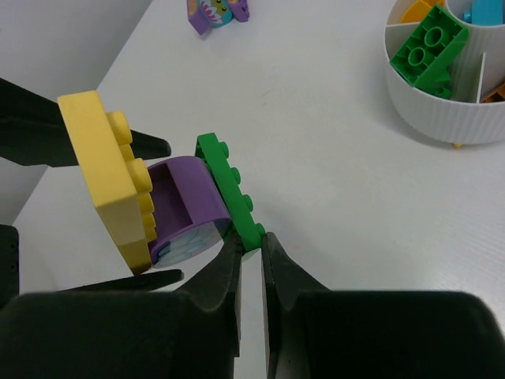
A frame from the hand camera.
Q1. Jaw opening for the long yellow lego near (118, 181)?
A1. 18 millimetres

Q2. Depth estimate for the purple lego near (192, 216), please.
A2. 129 millimetres

Q3. Need depth of the long yellow lego near (118, 181) from the camera.
A3. 89 millimetres

